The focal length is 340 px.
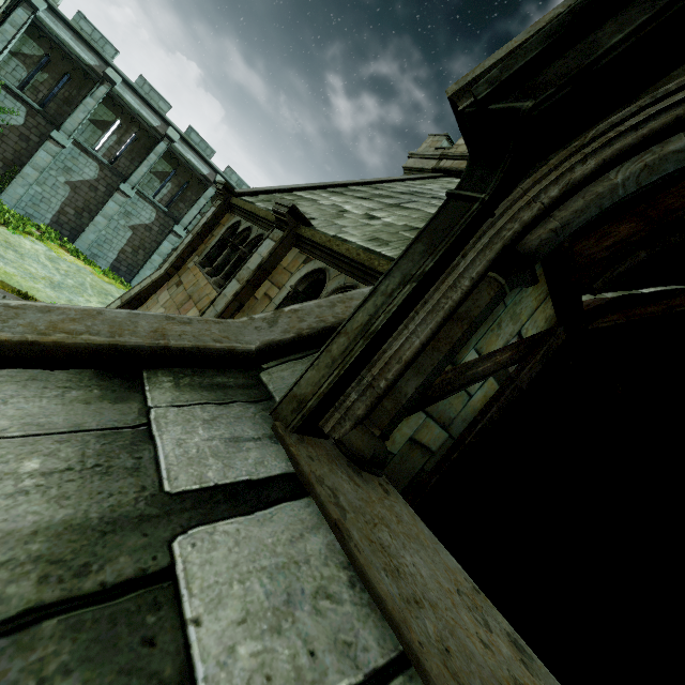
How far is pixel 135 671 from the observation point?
950 millimetres

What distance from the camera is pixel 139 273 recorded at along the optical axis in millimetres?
23547

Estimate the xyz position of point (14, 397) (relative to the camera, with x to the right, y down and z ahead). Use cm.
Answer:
(-166, 28, 173)

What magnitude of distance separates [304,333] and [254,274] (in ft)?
14.8

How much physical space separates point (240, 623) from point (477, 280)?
79.0 inches

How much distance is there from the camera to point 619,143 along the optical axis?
1937mm

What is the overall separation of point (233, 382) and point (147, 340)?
0.62 meters

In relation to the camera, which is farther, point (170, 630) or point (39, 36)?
point (39, 36)

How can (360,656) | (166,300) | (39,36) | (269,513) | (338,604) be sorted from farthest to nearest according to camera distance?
(39,36) → (166,300) → (269,513) → (338,604) → (360,656)

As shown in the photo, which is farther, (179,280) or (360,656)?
(179,280)

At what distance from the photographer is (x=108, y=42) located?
21.2 meters

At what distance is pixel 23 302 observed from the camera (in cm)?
220

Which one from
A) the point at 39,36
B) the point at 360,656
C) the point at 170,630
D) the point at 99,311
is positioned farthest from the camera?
the point at 39,36

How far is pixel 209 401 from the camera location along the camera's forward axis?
7.13 ft

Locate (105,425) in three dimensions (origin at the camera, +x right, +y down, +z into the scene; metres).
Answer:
(-1.21, 0.42, 1.75)

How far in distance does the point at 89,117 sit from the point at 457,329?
2652 centimetres

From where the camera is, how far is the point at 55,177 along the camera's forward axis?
19781mm

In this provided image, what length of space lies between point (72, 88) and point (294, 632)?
27.4 m

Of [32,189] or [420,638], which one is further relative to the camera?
[32,189]

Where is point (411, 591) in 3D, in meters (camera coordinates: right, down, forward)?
(0.28, 1.01, 1.39)

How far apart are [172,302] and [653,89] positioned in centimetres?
991

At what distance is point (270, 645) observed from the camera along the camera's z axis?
1.09 m

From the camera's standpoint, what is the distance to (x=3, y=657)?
90 cm
